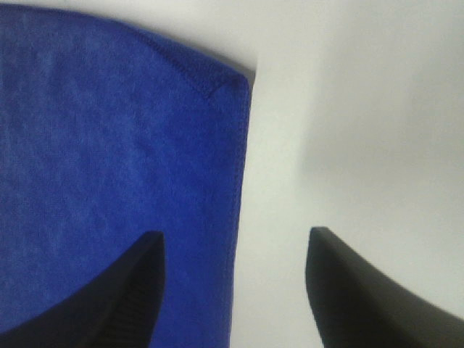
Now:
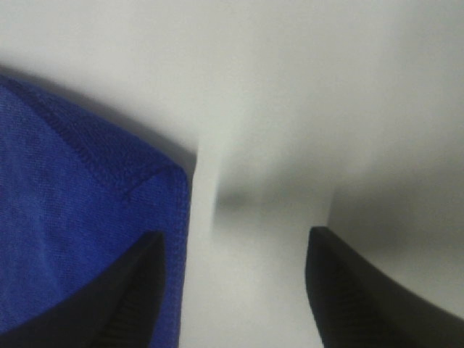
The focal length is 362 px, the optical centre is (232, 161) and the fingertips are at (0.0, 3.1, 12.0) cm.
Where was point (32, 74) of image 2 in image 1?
[124, 16]
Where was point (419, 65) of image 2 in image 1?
out of view
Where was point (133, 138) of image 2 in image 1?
[207, 57]
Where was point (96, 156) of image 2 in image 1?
[189, 67]
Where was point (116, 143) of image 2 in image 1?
[201, 58]
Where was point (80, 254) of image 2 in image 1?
[162, 157]
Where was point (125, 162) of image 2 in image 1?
[209, 71]
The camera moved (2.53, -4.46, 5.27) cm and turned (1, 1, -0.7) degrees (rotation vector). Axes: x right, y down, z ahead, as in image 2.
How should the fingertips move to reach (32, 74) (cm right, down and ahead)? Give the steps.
Match in image 1: (124, 16)
Lens distortion: small
Without the rotation = (124, 16) rotated by (-1, -1, 0.7) degrees = (120, 21)
Disparity in x = 120 − 32 = 88 px
Pixels from centre = 120 − 232 = -112 px
Depth = (focal length × move right − pixels from centre × move ahead) ÷ disparity = (362 × 2.53 − (-112) × 5.27) ÷ 88 = (915.86 − (-590.24)) ÷ 88 = 1506.1 ÷ 88 = 17.1 cm
Right of the camera = (x − centre x) × depth ÷ focal length = (32 − 232) × 17.1 ÷ 362 = -9.4 cm
Down from the camera = (y − centre y) × depth ÷ focal length = (74 − 161) × 17.1 ÷ 362 = -4.1 cm
Offset = (right, down, depth) − fingertips = (-9.4, -4.1, 17.1) − (0.0, 3.1, 12.0) = (-9.4, -7.2, 5.1) cm
Between the fingers? no
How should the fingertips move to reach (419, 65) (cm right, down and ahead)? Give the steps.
Match in image 1: out of view, so can't triangulate
Depth by eye ≈ 11.7 cm
Right of the camera = (x − centre x) × depth ÷ focal length = (419 − 232) × 11.7 ÷ 362 = 6.0 cm
Down from the camera = (y − centre y) × depth ÷ focal length = (65 − 161) × 11.7 ÷ 362 = -3.1 cm
Offset = (right, down, depth) − fingertips = (6.0, -3.1, 11.7) − (0.0, 3.1, 12.0) = (6.0, -6.2, -0.3) cm
Between the fingers? no
